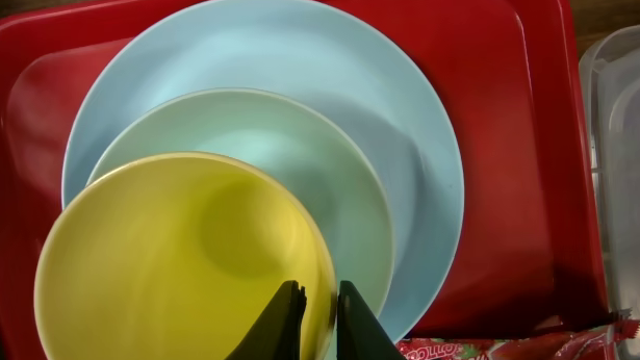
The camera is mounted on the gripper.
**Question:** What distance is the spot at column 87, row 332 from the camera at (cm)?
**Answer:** 9.0 centimetres

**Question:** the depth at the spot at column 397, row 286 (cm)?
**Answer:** 17.0 centimetres

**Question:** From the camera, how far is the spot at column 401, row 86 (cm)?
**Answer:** 15.7 centimetres

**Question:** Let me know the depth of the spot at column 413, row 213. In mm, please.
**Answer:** 173 millimetres

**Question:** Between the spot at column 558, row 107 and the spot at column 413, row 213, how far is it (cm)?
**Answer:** 9.0 centimetres

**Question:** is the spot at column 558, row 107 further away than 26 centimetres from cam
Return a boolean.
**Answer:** false

